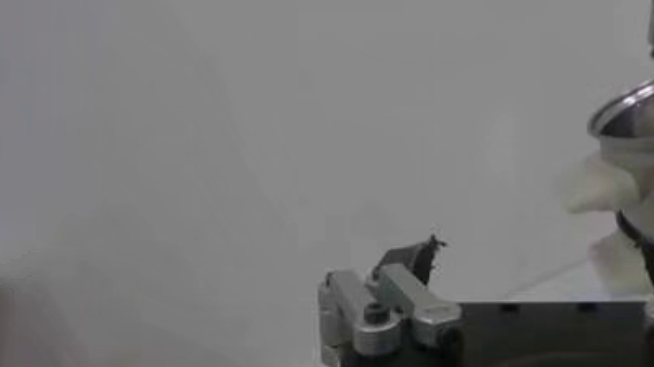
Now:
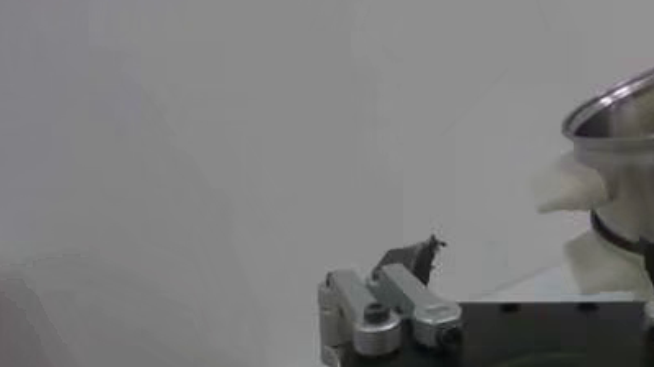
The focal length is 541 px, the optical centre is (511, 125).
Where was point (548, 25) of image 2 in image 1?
[566, 25]
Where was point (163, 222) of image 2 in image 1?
[183, 221]
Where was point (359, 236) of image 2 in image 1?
[377, 236]
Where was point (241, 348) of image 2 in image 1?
[260, 347]
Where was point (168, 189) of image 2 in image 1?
[188, 188]
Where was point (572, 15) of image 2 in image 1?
[591, 15]
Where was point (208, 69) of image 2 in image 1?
[229, 69]
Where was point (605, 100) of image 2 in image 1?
[629, 100]
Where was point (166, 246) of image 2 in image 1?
[186, 245]
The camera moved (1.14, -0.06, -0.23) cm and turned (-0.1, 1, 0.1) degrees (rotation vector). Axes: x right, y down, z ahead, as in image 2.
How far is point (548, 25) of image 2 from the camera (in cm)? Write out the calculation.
In image 1: (566, 25)
Lens distortion: small
Without the rotation = (566, 25) rotated by (0.1, -1, -0.1) degrees = (556, 24)
Disparity in x = 556 - 548 = 8 px, too small to triangulate
Estimated depth ≈ 67.3 cm
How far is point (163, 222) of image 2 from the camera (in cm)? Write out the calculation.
In image 1: (183, 221)
Lens distortion: small
Without the rotation = (183, 221) rotated by (0.1, -1, -0.1) degrees = (170, 222)
Disparity in x = 170 - 163 = 7 px, too small to triangulate
Estimated depth ≈ 61.0 cm
